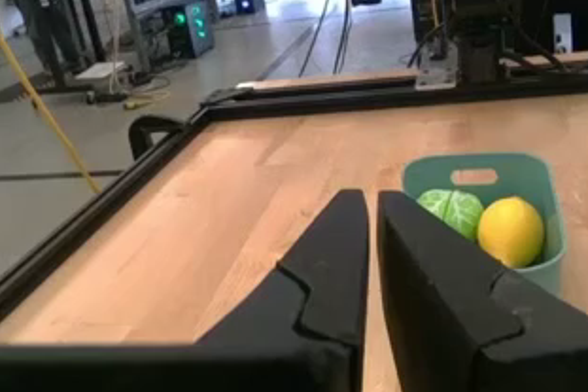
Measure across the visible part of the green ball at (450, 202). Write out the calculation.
True size ≈ 4.1 cm
Opposite edges: (433, 190), (479, 223)
Apparent size = √((479 - 433)² + (223 - 190)²) = 57 px
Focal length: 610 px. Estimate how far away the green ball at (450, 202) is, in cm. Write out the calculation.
Distance from the camera = focal length · true size / apparent size = 610 · 4.1 / 57 = 43.9 cm
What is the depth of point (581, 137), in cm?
60.7
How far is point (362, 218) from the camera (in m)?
0.093
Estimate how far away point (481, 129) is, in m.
0.672
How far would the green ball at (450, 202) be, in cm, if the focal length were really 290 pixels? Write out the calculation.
Distance from the camera = focal length · true size / apparent size = 290 · 4.1 / 57 = 20.9 cm
